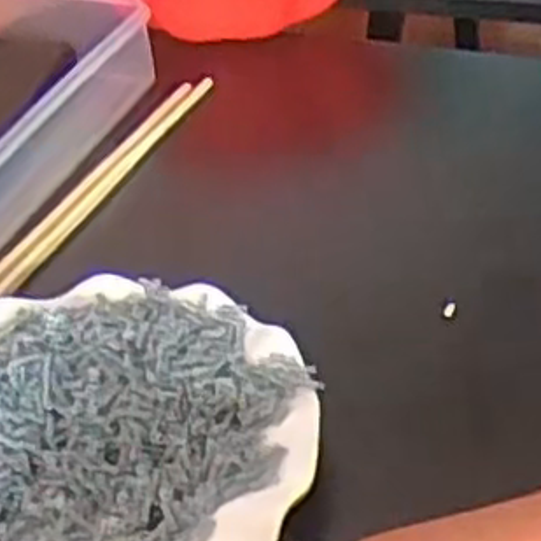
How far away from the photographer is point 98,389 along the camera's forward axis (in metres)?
0.460

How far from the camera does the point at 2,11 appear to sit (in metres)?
0.740

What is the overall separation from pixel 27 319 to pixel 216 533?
141mm

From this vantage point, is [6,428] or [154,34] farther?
[154,34]

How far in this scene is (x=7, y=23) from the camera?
745mm

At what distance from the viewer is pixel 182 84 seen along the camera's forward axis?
70.1 cm

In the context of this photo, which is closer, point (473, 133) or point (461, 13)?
point (473, 133)

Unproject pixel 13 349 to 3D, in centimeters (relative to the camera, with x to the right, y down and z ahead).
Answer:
(-10.5, 3.2, 47.7)

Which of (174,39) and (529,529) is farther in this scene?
(174,39)

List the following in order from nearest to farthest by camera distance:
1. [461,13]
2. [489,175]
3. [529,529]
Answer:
[529,529] < [489,175] < [461,13]

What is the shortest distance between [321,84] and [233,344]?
284mm

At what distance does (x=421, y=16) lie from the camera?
2.556 ft

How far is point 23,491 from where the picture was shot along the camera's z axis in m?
0.438

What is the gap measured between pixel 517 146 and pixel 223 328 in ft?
0.922

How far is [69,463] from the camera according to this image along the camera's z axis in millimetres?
442

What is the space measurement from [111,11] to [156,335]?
308mm

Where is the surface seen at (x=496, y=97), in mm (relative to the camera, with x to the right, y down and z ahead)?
(137, -105, 688)

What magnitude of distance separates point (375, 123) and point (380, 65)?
0.036 meters

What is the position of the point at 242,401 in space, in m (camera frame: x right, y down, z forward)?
(-0.011, 0.052, 0.451)

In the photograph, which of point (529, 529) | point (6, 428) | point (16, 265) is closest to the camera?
point (529, 529)

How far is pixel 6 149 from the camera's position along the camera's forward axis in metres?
0.586

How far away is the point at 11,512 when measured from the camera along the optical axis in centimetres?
43.3

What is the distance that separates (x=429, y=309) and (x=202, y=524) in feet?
0.518
